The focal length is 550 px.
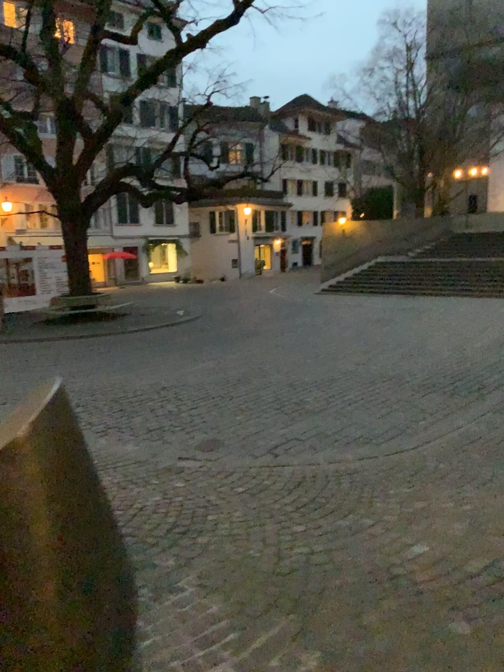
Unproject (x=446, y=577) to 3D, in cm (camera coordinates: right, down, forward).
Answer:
(97, 123, 275)

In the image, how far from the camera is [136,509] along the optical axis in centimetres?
376

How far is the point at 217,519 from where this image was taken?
3.58m

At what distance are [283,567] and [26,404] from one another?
1806 mm

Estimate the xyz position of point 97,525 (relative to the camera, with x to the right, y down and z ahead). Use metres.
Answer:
(-0.51, 0.66, 1.85)

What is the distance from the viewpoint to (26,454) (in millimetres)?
1625

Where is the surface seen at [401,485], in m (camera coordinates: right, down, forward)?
(1.13, 1.18, 4.14)

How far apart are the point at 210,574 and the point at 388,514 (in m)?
1.34

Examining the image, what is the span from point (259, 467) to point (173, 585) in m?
2.08

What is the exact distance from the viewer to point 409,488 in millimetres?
4074

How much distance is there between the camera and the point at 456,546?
3.08 metres

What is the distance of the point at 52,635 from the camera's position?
156 centimetres

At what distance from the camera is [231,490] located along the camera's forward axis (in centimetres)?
415

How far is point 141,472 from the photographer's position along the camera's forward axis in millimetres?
4570

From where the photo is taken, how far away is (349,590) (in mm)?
2676
